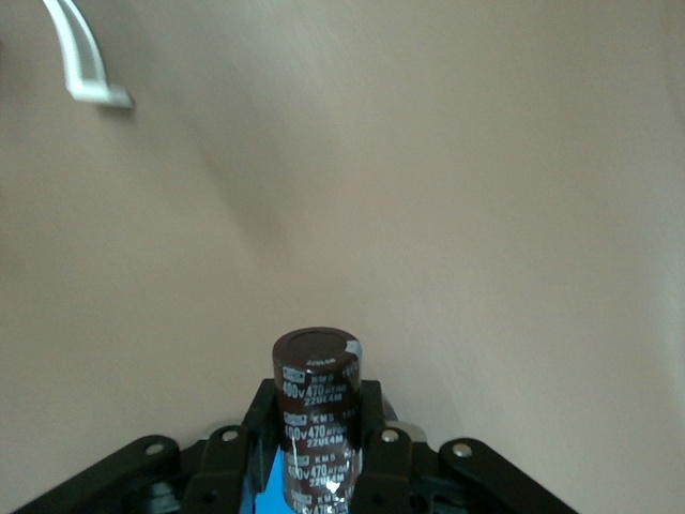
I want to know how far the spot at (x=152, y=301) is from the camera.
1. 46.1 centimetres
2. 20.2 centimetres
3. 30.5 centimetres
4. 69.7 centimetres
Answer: 3
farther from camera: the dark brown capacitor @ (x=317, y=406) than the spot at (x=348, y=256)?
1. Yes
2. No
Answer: 2
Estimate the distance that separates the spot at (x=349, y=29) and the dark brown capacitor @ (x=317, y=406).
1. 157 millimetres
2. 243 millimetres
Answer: 2
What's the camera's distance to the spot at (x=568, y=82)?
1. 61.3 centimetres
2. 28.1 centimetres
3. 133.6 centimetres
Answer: 2
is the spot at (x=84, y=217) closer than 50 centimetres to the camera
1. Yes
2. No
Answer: 1
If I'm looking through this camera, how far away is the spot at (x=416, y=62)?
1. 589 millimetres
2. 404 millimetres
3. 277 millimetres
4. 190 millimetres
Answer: 3
